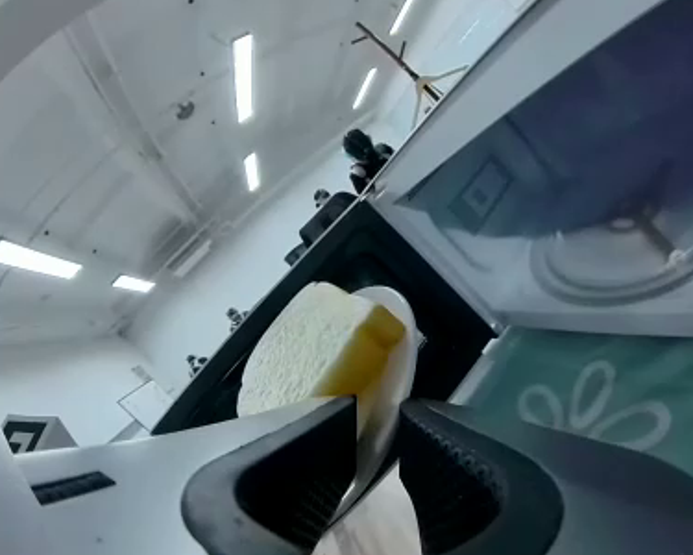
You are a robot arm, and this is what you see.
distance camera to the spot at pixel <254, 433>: 74 mm
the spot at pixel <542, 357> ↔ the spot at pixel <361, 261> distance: 217 mm
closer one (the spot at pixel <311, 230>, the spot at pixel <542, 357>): the spot at pixel <542, 357>
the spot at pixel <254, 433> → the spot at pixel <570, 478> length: 80 mm
